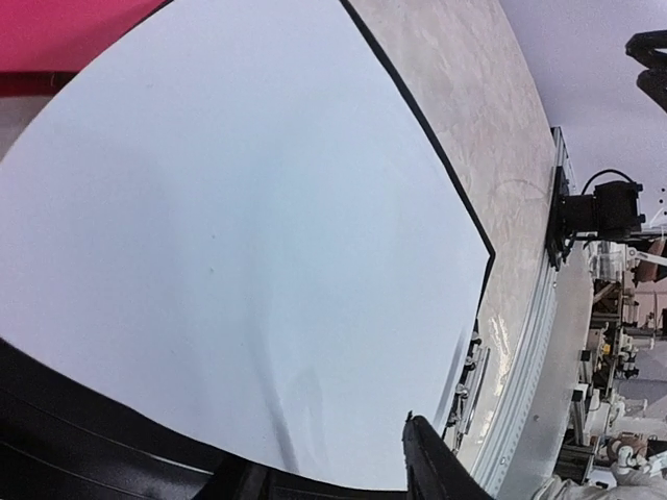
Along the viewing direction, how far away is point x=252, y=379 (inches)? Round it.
6 inches.
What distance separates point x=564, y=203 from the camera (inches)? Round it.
20 inches.
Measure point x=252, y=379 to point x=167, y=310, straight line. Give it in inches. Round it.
2 inches.
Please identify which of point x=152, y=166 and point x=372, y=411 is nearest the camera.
Point x=152, y=166.
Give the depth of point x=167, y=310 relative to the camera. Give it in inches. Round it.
5 inches.
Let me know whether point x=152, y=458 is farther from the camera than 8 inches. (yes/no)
No.
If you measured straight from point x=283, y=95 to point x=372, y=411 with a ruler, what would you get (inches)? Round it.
7 inches.
